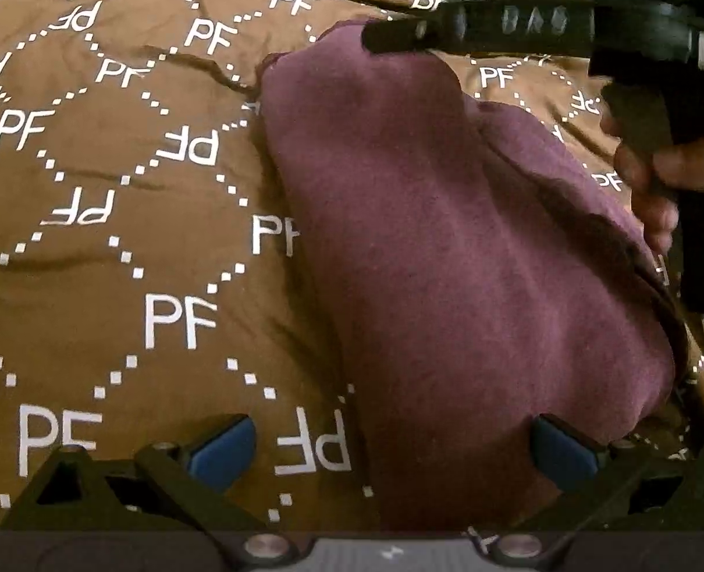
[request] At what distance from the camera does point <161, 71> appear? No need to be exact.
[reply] 23 cm
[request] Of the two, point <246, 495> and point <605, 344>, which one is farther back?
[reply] Point <605, 344>
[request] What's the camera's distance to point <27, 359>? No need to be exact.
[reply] 13 cm
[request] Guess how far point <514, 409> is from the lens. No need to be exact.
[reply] 14 cm
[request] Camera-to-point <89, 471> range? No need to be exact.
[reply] 8 cm
